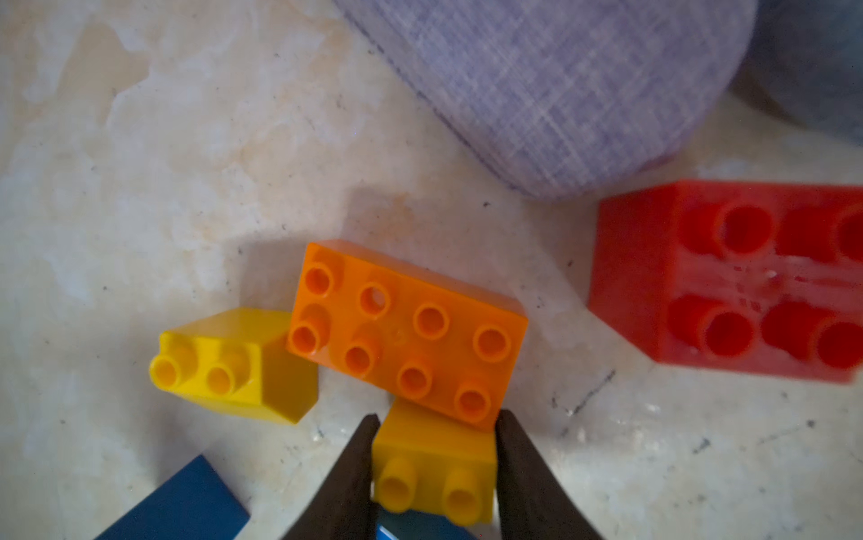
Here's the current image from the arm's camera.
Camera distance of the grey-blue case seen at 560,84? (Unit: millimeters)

60 millimeters

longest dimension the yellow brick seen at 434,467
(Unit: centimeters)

3.1 centimeters

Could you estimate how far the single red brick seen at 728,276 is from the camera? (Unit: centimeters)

5.4 centimeters

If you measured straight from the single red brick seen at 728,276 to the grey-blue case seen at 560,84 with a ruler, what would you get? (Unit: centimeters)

4.5 centimeters

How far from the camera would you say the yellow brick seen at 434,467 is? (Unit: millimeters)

74 millimeters

